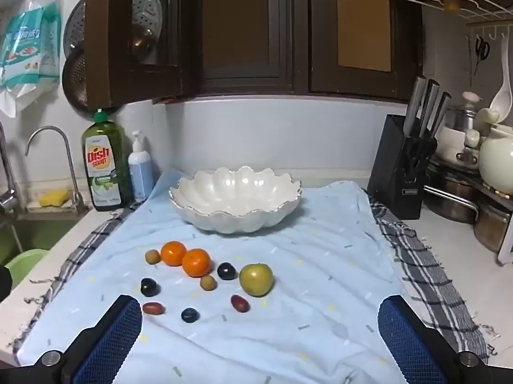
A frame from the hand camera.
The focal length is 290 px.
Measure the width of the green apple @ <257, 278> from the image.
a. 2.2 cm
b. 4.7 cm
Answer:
b
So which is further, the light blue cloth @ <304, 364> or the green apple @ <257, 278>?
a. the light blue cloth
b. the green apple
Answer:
b
